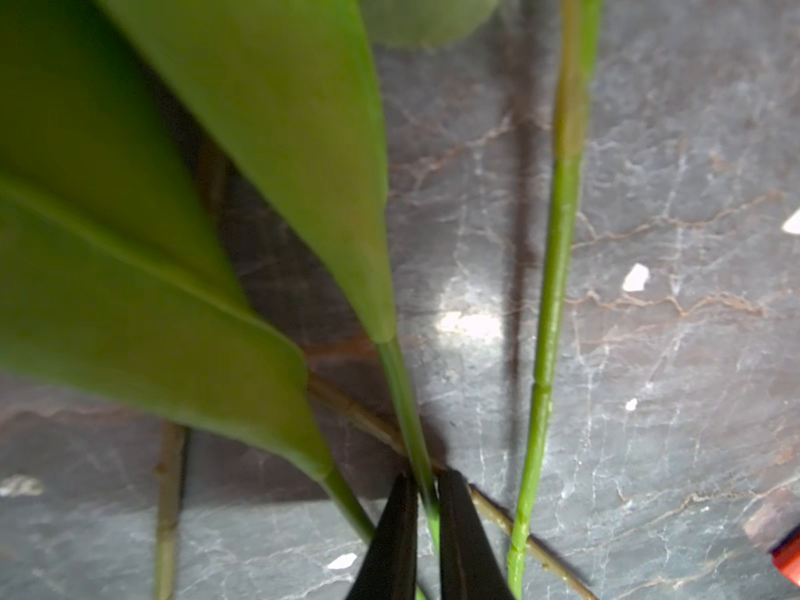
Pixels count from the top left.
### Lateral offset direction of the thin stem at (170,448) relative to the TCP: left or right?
From what I can see, left.

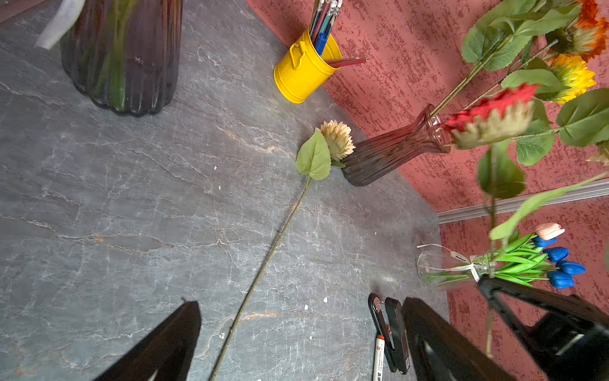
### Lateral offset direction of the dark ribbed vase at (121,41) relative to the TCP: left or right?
From what I can see, left.

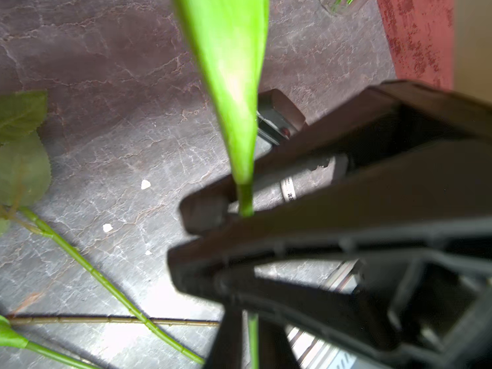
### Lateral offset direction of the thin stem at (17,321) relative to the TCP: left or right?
From what I can see, left.

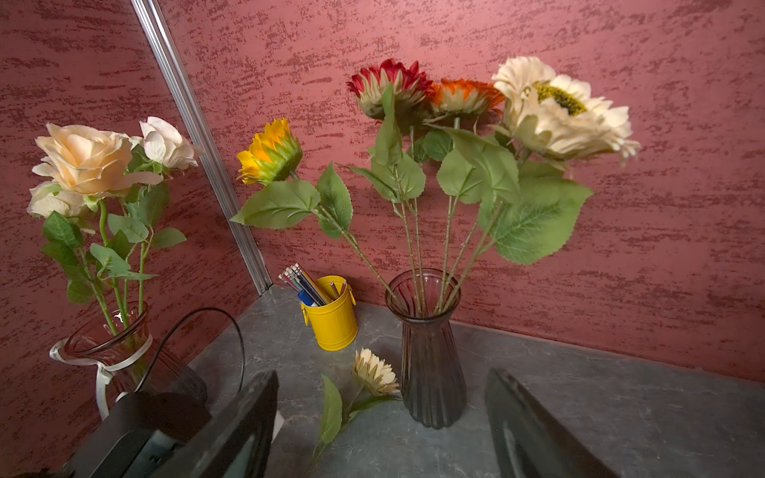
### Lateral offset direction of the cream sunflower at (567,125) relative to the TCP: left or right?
From what I can see, right.

